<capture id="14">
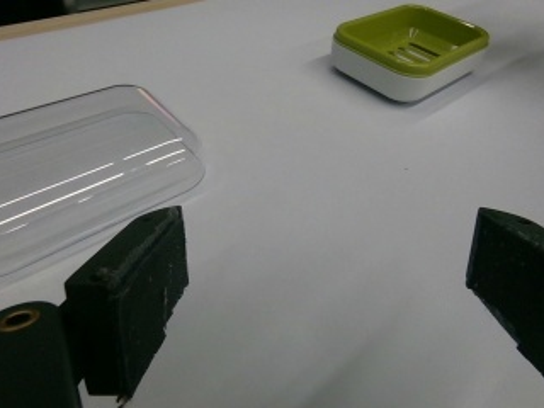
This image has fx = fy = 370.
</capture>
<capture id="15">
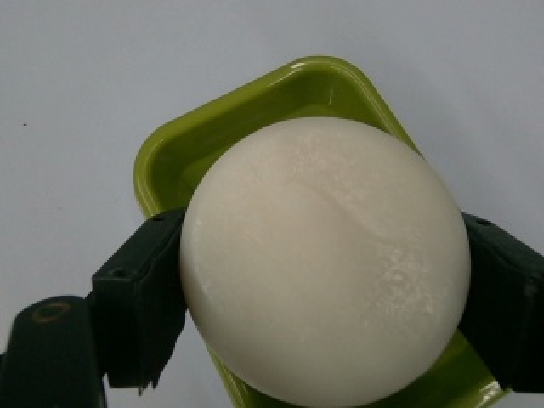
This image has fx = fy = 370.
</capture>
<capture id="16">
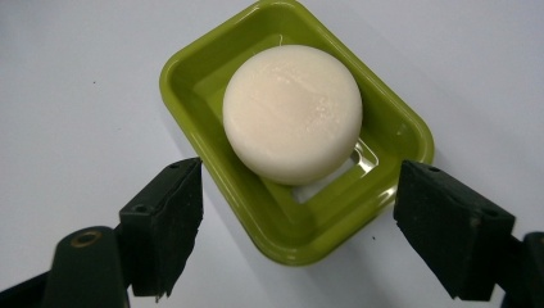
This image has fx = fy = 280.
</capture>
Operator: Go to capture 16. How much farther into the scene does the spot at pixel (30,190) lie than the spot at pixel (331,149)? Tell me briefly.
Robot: About 6.3 cm further away.
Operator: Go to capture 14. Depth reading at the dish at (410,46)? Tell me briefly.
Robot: Roughly 35.2 cm from the viewpoint.
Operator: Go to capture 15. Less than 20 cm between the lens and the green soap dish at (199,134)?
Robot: Yes
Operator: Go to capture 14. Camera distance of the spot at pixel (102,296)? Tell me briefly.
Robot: Around 6.4 cm.
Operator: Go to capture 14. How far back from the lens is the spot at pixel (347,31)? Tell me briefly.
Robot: Depth: 31.4 cm.
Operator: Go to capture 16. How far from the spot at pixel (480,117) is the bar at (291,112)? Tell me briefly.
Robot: Roughly 11.5 cm in a straight line.
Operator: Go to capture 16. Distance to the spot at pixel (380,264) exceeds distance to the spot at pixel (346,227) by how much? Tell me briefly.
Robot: Roughly 2.4 cm farther from the camera.
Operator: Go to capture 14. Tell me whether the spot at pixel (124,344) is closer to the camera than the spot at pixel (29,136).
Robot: Yes
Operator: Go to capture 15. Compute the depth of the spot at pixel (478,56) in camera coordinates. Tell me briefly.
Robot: Its depth is about 17.4 cm.
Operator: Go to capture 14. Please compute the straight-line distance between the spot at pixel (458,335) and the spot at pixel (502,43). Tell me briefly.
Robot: They're about 38.5 cm apart.
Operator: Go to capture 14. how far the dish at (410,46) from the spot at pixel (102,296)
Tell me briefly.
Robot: Best guess: 37.3 cm.
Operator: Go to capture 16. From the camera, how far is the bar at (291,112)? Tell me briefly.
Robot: I'd estimate 12.1 cm.
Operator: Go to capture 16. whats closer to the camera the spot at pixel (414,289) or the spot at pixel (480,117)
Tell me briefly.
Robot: The spot at pixel (414,289) is nearer the lens.
